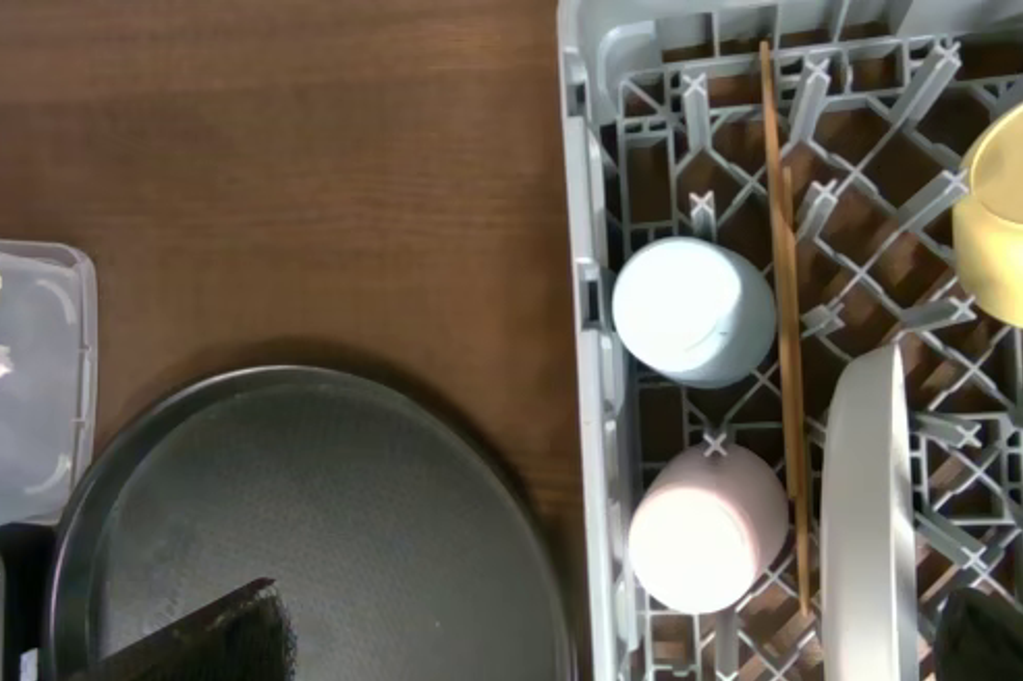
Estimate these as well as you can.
Input: Which side edge, left or right, would the cup leave the frame through if it took the shortest horizontal path out?
Output: Right
Input: Turning the photo upside down by spinning it 180 degrees, on which side would the cup appear, left or right?
Output: Left
